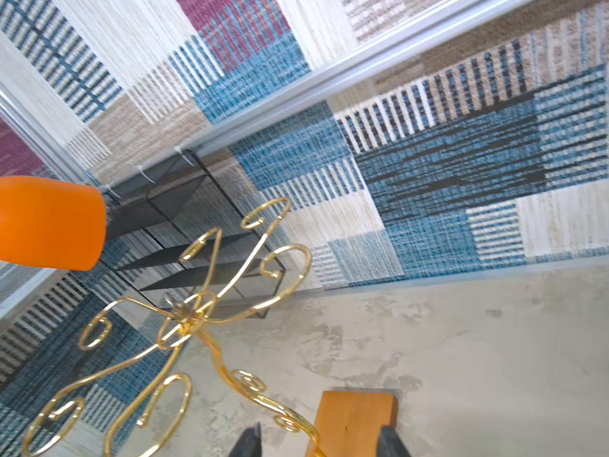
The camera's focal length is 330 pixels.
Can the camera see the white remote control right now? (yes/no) no
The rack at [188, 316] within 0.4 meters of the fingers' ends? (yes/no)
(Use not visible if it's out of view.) yes
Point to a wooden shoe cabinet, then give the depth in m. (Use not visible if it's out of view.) not visible
